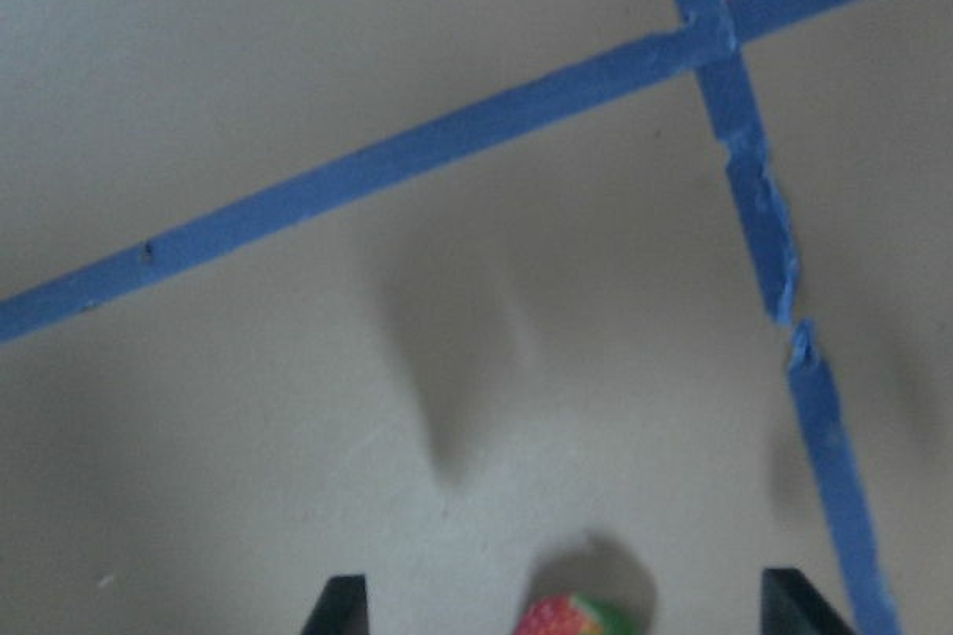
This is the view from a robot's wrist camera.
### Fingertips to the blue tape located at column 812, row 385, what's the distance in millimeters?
~73 mm

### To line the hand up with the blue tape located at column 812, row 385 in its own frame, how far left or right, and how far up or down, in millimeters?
right: 56 mm, then up: 46 mm

